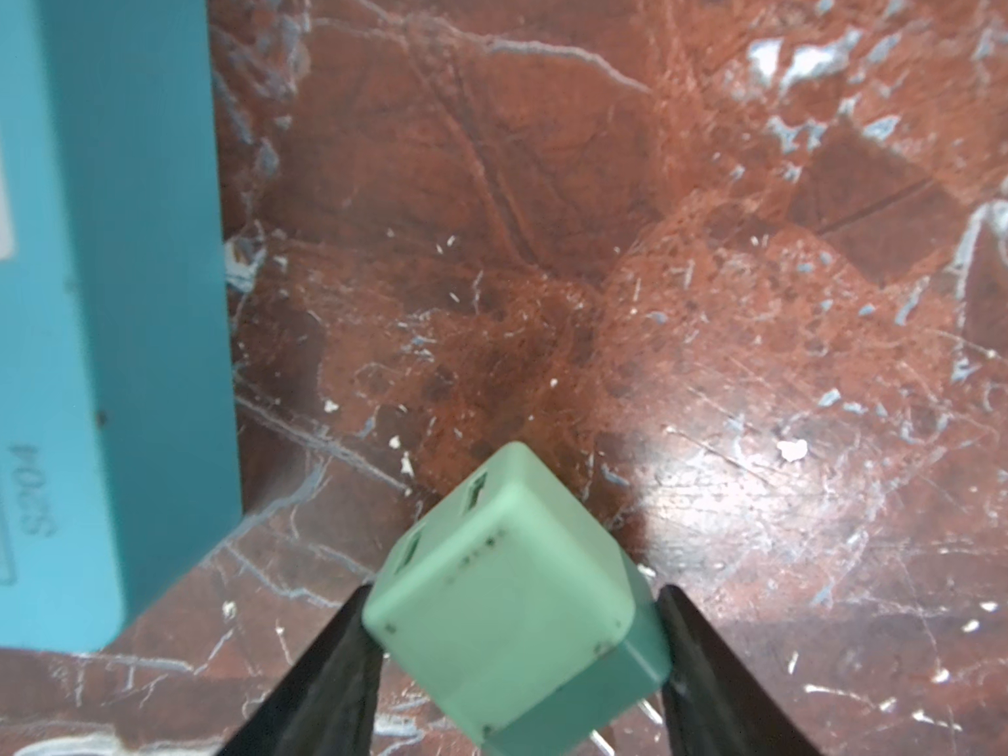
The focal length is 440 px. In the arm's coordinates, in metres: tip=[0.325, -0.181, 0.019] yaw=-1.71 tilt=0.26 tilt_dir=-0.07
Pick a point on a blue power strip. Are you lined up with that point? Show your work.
Blue power strip: pixel (67, 475)
Going straight down, the gripper lands at: (518, 616)
Gap right in the image ≈ -0.069 m
Gap up in the image ≈ 0.039 m
Image right, in the arm's axes = (cos(yaw), sin(yaw)) = (cos(-1.71), sin(-1.71)) = (-0.139, -0.990)
Image up, in the arm's axes = (-sin(yaw), cos(yaw)) = (0.990, -0.139)
Move = gap right × image right + gap up × image up = -0.069 × (-0.139, -0.990) + 0.039 × (0.990, -0.139) = (0.048, 0.063) m
Target = tip + move = (0.325, -0.181) + (0.048, 0.063) = (0.373, -0.118) m
Distance to move = √(0.048² + 0.063²) = 0.079 m
Lined up (within 0.02 m)? 0.079 ≥ 0.02, so no
